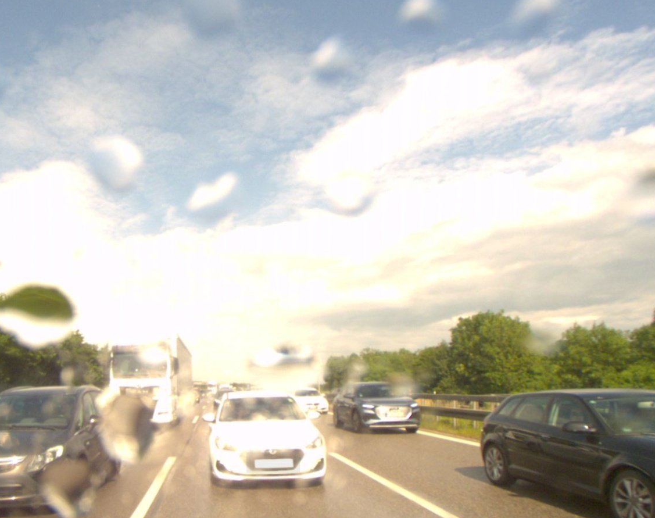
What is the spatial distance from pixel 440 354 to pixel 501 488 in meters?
74.8

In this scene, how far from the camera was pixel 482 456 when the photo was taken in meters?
8.52

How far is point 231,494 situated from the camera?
7.42 m

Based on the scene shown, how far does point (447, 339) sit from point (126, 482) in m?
77.0

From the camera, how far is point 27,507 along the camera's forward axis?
16.5ft

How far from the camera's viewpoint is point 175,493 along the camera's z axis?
24.2ft

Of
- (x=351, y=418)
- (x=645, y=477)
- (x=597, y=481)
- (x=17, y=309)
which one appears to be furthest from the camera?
(x=17, y=309)

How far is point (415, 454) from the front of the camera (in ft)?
40.7

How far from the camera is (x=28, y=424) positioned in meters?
7.47

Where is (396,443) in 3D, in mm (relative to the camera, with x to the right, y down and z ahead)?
(1799, 4937, 14664)

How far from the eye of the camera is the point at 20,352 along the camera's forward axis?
123 ft

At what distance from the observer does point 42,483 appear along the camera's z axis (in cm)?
520

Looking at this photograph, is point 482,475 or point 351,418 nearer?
point 482,475

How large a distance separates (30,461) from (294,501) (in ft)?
12.2

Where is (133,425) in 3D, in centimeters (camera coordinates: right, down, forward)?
(-719, 601, 1829)

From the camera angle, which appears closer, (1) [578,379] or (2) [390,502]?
(2) [390,502]

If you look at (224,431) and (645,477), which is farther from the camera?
(224,431)

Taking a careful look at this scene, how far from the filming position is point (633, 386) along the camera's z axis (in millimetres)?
48765

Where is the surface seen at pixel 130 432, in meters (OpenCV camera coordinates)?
(-7.24, 6.21, 18.04)

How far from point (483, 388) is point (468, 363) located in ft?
22.7

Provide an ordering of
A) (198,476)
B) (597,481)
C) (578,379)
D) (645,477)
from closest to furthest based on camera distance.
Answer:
(645,477), (597,481), (198,476), (578,379)

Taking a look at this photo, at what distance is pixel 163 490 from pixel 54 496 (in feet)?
8.95

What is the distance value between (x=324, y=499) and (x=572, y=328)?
5353cm
